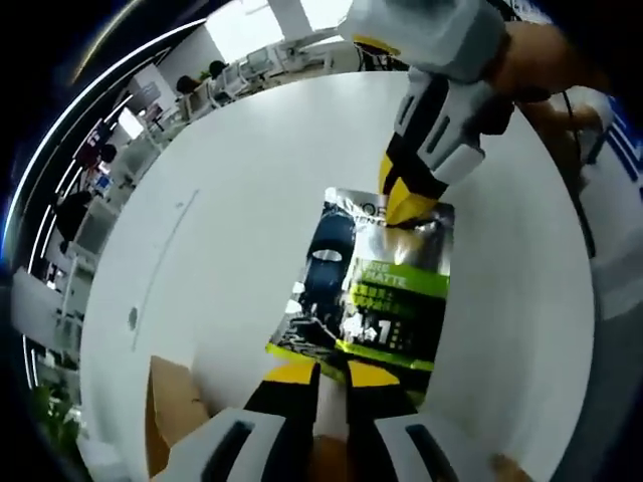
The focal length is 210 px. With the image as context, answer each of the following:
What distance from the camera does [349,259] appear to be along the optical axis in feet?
0.55

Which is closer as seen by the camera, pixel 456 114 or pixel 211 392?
pixel 456 114

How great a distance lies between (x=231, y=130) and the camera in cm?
37.7

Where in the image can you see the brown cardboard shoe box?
(170, 402)

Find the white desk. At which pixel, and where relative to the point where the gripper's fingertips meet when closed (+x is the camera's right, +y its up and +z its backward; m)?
(230, 200), offset (-0.135, 0.136, -0.127)

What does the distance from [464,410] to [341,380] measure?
0.318ft

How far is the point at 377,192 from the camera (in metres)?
0.20

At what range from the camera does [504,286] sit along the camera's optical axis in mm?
131

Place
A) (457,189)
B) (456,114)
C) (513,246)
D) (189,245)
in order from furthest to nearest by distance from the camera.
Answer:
(189,245) → (457,189) → (513,246) → (456,114)

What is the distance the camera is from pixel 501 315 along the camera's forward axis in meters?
0.12

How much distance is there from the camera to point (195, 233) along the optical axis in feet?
0.81

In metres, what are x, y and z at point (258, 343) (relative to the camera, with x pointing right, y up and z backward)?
(-0.063, -0.068, -0.163)

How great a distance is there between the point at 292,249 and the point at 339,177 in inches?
3.73

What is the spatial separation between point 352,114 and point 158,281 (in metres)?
0.39

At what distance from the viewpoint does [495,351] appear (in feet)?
0.38

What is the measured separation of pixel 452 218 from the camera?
6.38 inches

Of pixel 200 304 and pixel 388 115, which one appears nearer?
pixel 200 304

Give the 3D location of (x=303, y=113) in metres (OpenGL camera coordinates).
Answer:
(-0.053, 0.271, -0.311)

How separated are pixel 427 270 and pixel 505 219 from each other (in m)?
0.11
